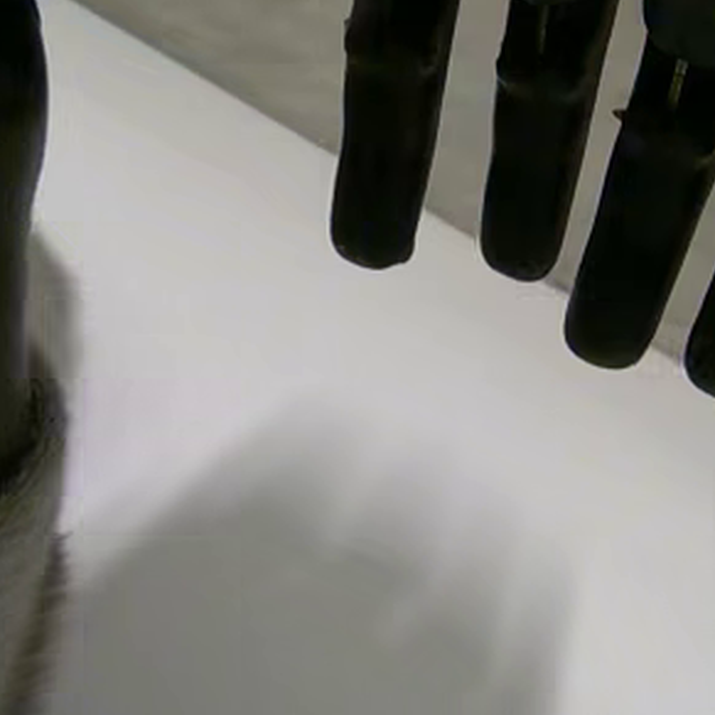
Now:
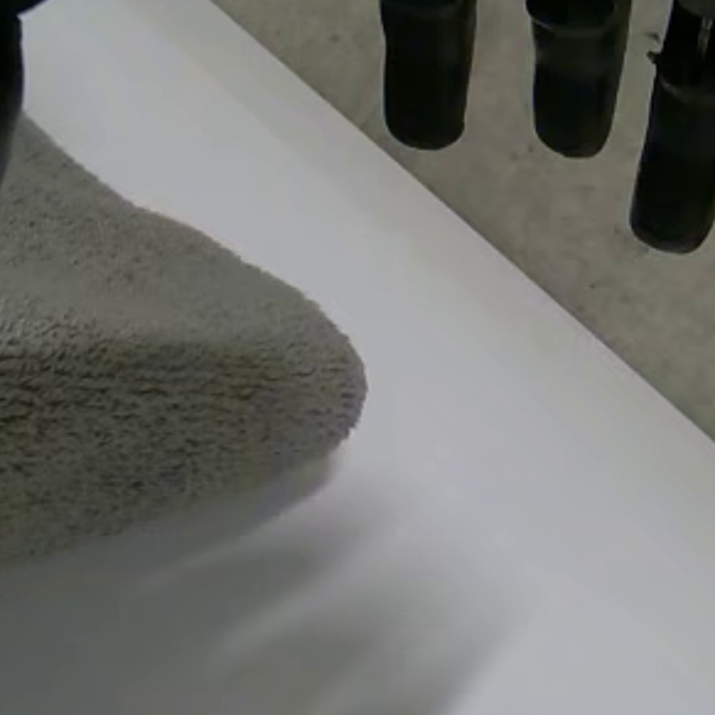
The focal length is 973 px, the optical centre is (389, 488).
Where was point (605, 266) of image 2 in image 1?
[253, 25]
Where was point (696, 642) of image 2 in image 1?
[278, 379]
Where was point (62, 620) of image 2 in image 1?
out of view
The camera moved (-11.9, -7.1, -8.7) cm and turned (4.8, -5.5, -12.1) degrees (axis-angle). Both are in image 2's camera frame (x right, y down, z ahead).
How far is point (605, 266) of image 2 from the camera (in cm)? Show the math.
Match in image 1: (253, 25)
Lens distortion: small
Without the rotation = (253, 25) rotated by (-4.8, 5.5, 12.1) degrees = (437, 115)
Shift in x = 437 - 605 = -168 px
Pixels from centre = 437 - 389 = 48 px
Depth = (focal length * move right - pixels from centre * move ahead) / shift = (973 * (-11.9) - 48 * (-8.7)) / (-168) = (-11578.7 - (-417.6)) / (-168) = -11161.1 / (-168) = 66.4 cm
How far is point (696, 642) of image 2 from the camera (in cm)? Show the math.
Match in image 1: (278, 379)
Lens distortion: small
Without the rotation = (278, 379) rotated by (-4.8, 5.5, 12.1) degrees = (388, 450)
Shift in x = 388 - 696 = -308 px
Pixels from centre = 388 - 389 = -1 px
Depth = (focal length * move right - pixels from centre * move ahead) / shift = (973 * (-11.9) - (-1) * (-8.7)) / (-308) = (-11578.7 - 8.7) / (-308) = -11587.4 / (-308) = 37.6 cm
